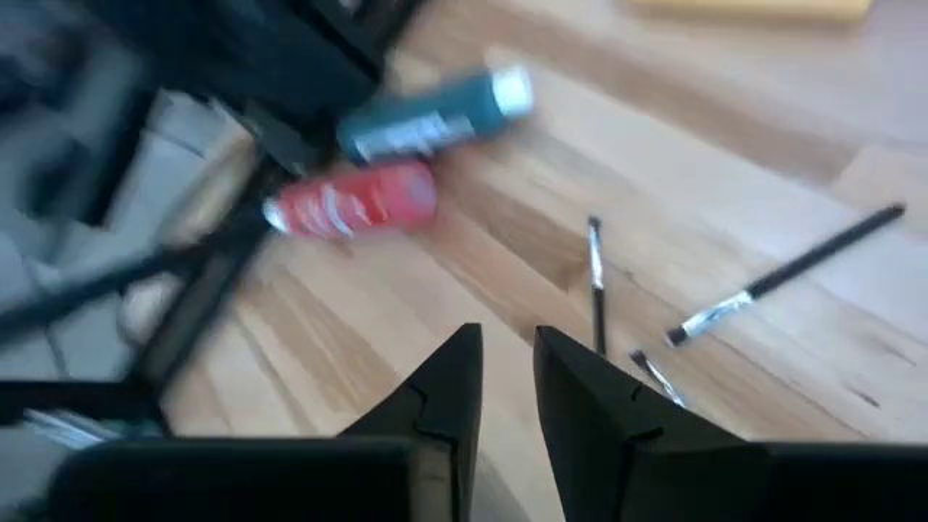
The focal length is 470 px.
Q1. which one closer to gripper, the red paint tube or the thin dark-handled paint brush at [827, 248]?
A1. thin dark-handled paint brush

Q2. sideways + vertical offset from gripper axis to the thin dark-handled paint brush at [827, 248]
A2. right: 186 mm, down: 26 mm

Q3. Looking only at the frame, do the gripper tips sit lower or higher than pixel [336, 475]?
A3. higher

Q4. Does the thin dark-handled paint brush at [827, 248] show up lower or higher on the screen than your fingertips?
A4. higher

